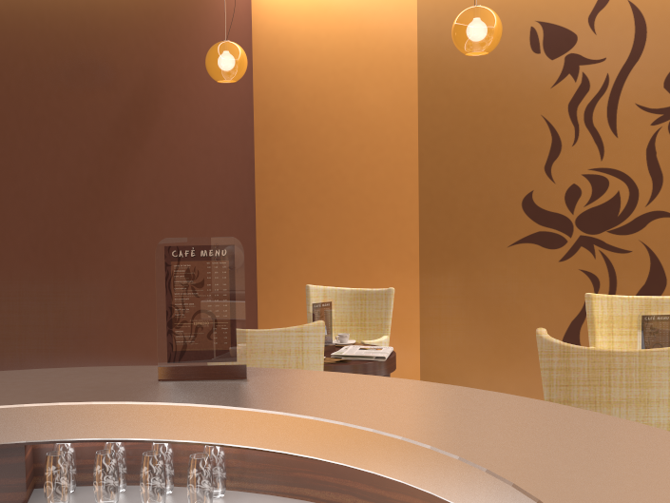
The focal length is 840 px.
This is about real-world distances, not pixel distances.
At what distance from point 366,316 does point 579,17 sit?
2.62 meters

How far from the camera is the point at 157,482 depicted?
212cm

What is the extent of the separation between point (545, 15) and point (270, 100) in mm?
2364

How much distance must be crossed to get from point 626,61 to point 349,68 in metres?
2.12

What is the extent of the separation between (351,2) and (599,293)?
3.01m

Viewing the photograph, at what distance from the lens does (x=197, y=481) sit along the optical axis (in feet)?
6.86

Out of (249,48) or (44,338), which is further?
(249,48)

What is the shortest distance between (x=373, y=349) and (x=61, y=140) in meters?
2.32

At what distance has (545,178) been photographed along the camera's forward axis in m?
6.31

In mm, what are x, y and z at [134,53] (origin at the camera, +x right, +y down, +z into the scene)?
(-1404, -1384, 5836)

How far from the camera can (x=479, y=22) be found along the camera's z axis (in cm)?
500

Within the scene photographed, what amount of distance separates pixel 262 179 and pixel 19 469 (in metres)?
5.33

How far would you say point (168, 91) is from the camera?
6.23 metres

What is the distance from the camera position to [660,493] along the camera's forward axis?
1.45 m

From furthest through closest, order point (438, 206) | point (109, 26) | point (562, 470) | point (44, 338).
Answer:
point (438, 206), point (109, 26), point (44, 338), point (562, 470)

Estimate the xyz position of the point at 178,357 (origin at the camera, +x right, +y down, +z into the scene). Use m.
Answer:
(-0.46, 0.31, 2.43)

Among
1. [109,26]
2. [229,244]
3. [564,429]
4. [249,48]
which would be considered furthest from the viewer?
[249,48]

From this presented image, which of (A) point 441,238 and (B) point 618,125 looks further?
(A) point 441,238

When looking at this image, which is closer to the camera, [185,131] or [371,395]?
[371,395]

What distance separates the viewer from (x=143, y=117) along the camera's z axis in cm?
593

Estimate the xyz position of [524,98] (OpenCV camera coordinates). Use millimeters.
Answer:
(1389, -1128, 6342)

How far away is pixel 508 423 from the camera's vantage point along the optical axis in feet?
6.30

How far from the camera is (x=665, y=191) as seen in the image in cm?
596
